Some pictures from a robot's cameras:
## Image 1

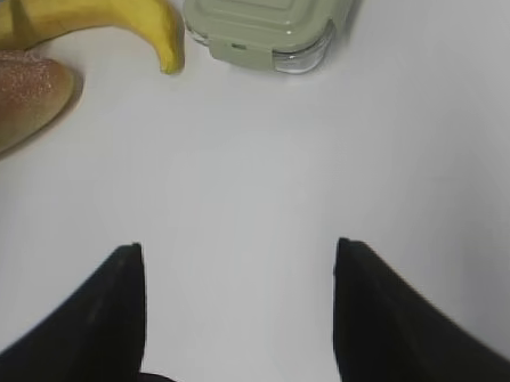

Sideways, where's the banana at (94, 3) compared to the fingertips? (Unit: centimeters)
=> 10.1 cm left.
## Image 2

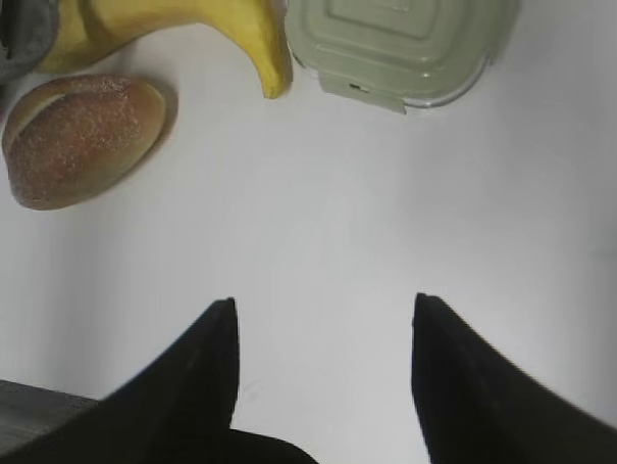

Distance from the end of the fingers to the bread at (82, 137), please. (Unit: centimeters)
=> About 23.1 cm.
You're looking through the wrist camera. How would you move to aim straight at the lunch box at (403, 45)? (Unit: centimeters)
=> 4.0 cm right, then 5.3 cm up.
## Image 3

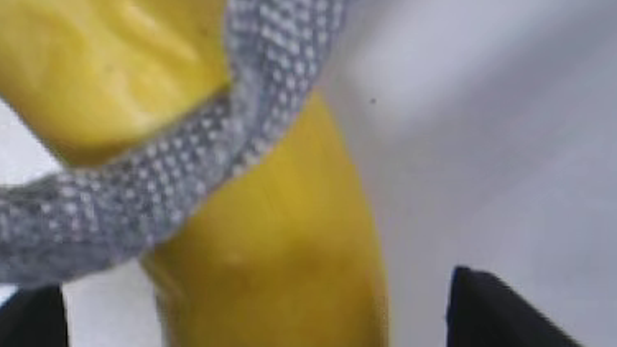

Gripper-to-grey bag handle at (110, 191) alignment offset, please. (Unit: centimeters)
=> 1.9 cm left, then 2.6 cm up.
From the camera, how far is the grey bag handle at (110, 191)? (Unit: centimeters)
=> About 10.5 cm.
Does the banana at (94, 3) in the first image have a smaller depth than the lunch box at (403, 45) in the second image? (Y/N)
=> N.
